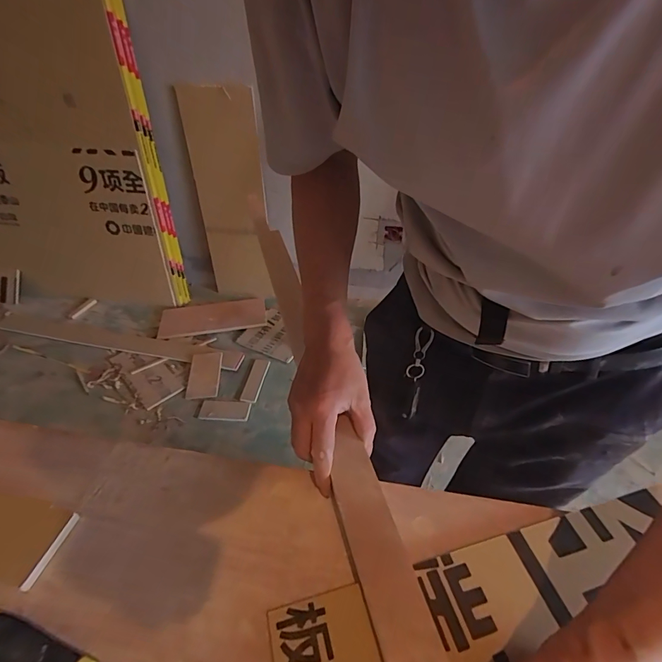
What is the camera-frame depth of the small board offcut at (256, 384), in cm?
152.2
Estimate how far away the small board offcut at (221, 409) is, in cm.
141.7
